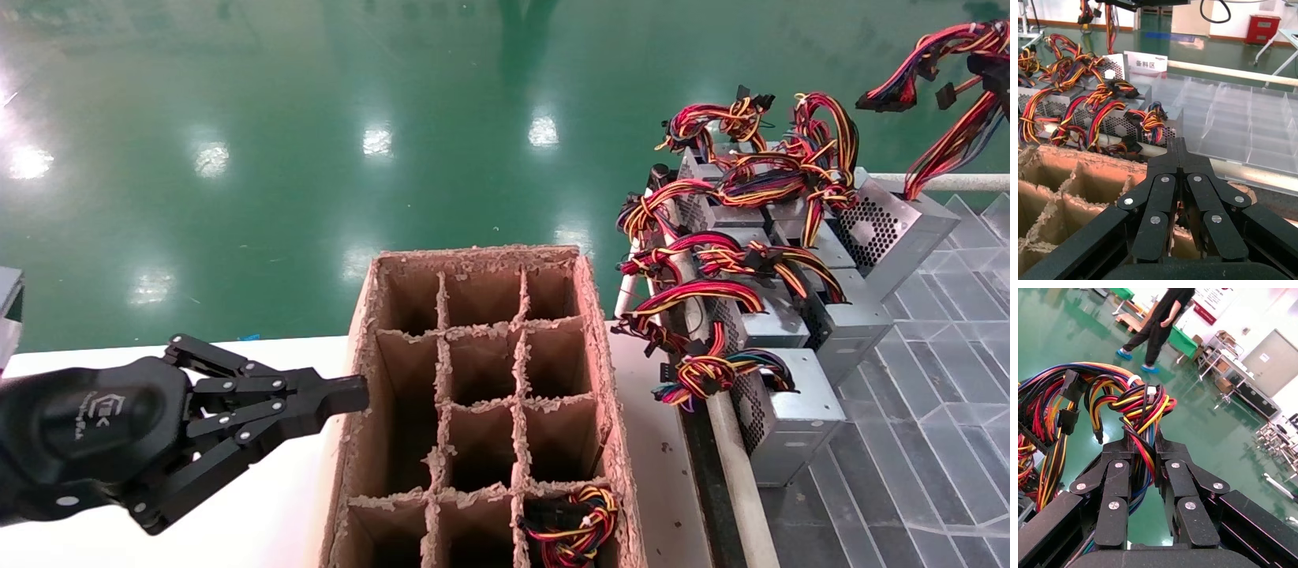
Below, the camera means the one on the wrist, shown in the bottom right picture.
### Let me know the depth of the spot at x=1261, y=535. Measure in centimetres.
8.4 centimetres

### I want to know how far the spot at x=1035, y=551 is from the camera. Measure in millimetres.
70 millimetres

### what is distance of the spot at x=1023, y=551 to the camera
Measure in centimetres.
6.7 centimetres

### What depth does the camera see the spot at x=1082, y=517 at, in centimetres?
9.2 centimetres

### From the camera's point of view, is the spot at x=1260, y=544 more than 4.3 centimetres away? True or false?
true

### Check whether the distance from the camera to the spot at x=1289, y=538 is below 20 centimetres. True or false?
true

